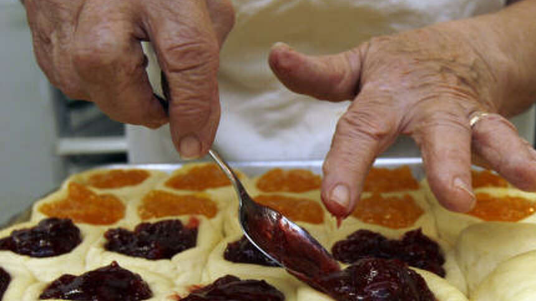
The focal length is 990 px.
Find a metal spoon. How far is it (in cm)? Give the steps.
Position in the image: (264, 218)
Edges: (145, 48), (322, 290)
Span in the image = sqrt((322 - 145)^2 + (290 - 48)^2) = 300 px
Real span ≈ 13.5 cm
Distance from the camera = focal length * real span / span in the image = 990 * 13.5 / 300 = 44.5 cm
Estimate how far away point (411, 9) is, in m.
0.61
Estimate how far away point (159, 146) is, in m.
0.68
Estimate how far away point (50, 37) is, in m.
0.42
